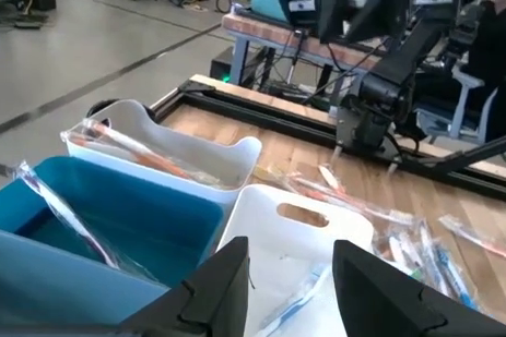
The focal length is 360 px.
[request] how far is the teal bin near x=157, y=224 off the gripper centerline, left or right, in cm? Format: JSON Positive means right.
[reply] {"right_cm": -12.1}
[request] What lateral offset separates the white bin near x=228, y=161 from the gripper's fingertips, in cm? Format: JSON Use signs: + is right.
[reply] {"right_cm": -5.4}
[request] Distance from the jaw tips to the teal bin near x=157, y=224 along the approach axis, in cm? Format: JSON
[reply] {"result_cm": 25.0}
